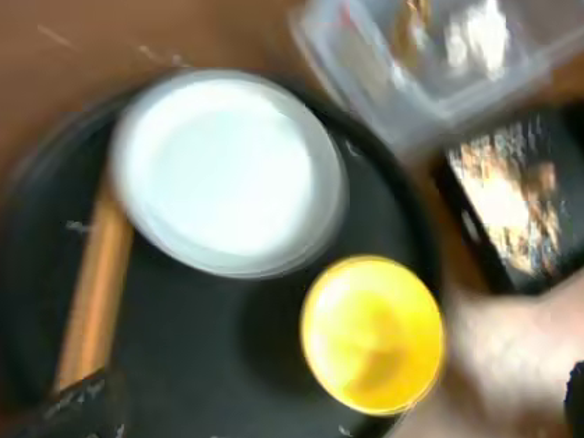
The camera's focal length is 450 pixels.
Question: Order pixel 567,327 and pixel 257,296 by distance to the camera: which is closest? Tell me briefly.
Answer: Pixel 257,296 is nearer.

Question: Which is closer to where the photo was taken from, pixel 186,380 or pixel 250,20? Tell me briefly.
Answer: Pixel 186,380 is in front.

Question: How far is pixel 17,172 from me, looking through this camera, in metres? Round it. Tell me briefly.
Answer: Pixel 17,172 sits about 0.38 meters away.

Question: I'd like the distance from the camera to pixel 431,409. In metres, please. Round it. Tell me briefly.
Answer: Around 0.39 meters.

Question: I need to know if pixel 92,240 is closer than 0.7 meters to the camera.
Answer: yes

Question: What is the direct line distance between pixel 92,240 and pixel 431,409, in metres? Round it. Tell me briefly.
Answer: My estimate is 0.32 meters.

